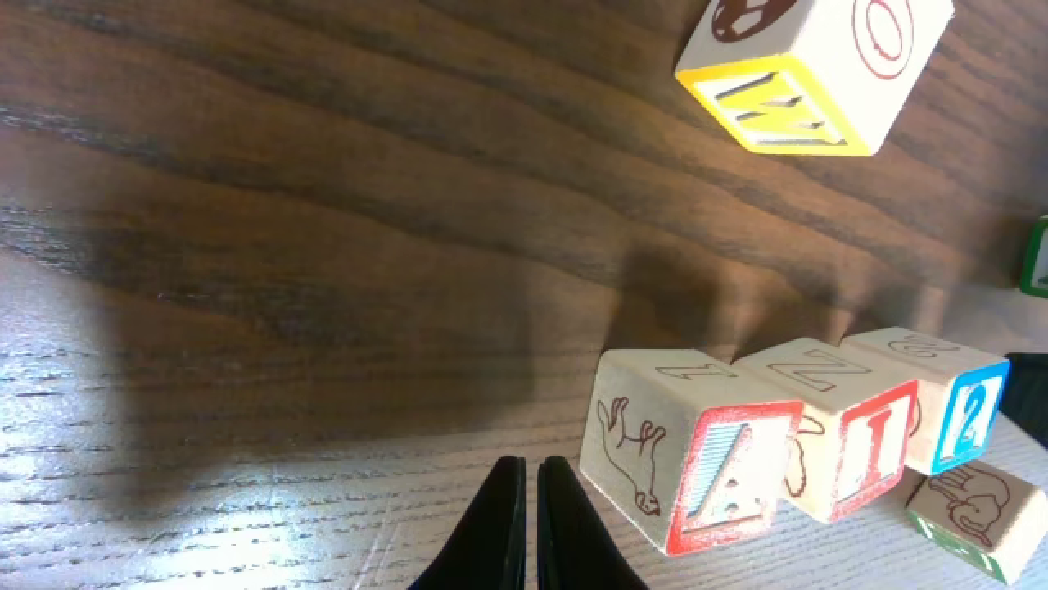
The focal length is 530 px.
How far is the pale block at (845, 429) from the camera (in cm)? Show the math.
Real size ≈ 4.0 cm
Endpoints: (811, 340), (873, 499)
Size in pixels = √((873 − 811)² + (499 − 340)²) = 171 px
Depth = focal length × real size / size in pixels = 530 × 4.0 / 171 = 12.4 cm
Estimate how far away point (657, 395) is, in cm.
9.9
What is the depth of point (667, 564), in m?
0.147
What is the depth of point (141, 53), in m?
0.068
